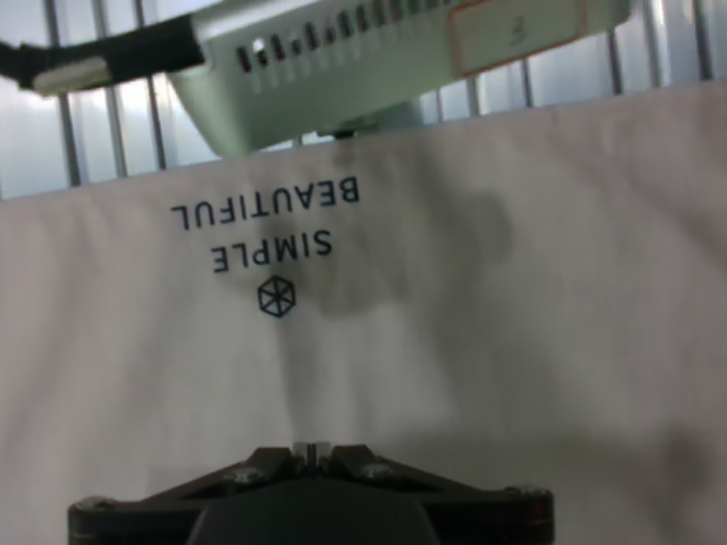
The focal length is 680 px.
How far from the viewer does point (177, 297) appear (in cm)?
30.1

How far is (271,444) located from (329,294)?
2.85 inches

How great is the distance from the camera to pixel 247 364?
0.304 metres

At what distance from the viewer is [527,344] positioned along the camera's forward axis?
0.309 meters

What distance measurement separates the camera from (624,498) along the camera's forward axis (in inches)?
12.36

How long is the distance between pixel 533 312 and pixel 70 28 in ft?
0.791

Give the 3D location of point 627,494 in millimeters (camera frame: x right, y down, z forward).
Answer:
(117, 99, 314)

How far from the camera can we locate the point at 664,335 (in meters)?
0.312

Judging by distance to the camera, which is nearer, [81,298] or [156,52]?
[156,52]

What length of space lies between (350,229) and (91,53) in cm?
19.6

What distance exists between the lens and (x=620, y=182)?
0.308 metres

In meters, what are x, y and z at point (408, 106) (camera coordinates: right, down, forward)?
(0.020, -0.074, 0.306)

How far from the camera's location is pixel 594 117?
306mm

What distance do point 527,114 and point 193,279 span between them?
164 mm

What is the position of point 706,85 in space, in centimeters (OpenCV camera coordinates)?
(14.9, -8.1, 30.7)

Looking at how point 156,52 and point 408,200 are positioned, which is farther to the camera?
point 408,200

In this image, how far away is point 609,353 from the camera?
1.020ft

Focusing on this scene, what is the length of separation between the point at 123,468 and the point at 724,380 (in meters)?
0.270

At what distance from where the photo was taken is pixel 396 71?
11.8cm

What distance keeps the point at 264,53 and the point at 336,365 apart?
0.207 metres

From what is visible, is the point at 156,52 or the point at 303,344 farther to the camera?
the point at 303,344
